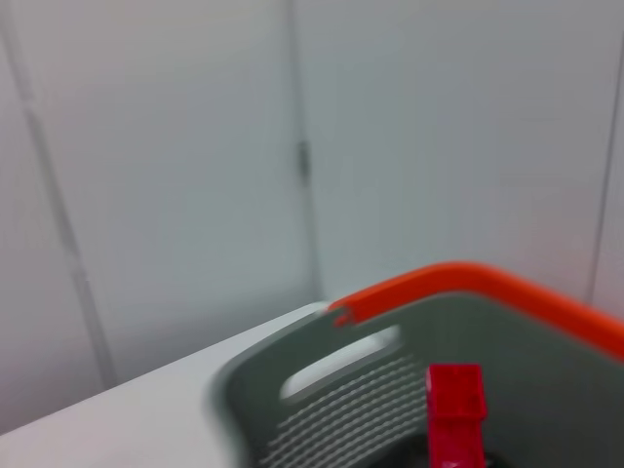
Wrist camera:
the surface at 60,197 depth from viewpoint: 65 cm
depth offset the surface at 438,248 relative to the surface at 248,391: 16 cm
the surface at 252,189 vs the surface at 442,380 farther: The surface at 252,189
